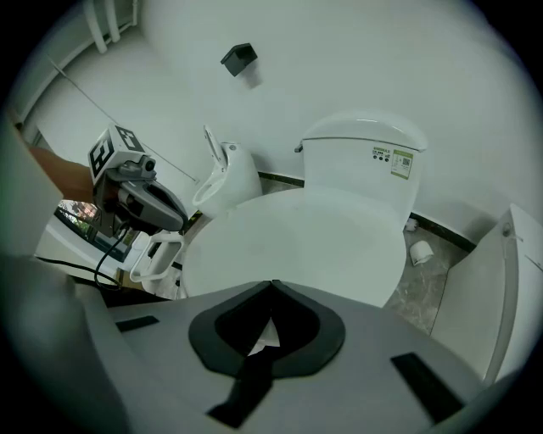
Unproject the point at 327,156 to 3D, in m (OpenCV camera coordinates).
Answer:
(0.179, -0.206, 0.372)

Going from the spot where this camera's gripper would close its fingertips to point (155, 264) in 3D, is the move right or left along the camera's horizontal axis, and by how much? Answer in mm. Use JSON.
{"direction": "left", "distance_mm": 759}

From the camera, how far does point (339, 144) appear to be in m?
0.32

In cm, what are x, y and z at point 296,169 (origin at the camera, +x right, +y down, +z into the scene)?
(19.9, -41.5, 101.7)

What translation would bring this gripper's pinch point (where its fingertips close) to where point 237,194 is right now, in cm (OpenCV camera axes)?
(-27.3, -25.9, 90.8)

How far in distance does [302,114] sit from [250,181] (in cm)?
63.4

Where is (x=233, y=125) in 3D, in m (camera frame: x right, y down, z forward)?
(-0.357, -0.877, 1.004)

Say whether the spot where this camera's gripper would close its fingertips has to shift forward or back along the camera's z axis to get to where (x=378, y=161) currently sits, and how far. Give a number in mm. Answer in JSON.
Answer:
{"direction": "forward", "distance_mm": 164}

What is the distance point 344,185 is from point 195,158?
1602mm

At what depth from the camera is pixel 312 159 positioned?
1.370 feet

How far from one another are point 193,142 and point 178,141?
165 mm

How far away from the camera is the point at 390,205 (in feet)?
1.00

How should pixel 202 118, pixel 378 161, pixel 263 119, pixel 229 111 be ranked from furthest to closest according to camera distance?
pixel 202 118
pixel 229 111
pixel 263 119
pixel 378 161

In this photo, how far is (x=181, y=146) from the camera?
3.776 feet

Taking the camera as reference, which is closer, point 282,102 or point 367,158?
point 367,158

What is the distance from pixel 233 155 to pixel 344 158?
785mm

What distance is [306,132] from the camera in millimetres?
377

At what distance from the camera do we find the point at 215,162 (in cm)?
109.7

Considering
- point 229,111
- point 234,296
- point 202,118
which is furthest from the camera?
point 202,118

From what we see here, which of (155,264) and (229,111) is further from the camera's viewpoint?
(229,111)

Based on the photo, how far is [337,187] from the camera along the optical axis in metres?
0.42

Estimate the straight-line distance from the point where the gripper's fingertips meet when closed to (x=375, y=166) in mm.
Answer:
398

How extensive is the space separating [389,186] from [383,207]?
70mm

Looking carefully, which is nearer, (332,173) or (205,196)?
(332,173)

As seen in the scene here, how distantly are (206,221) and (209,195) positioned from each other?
73.6 centimetres

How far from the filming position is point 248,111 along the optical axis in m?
0.79

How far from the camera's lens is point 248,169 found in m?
0.99
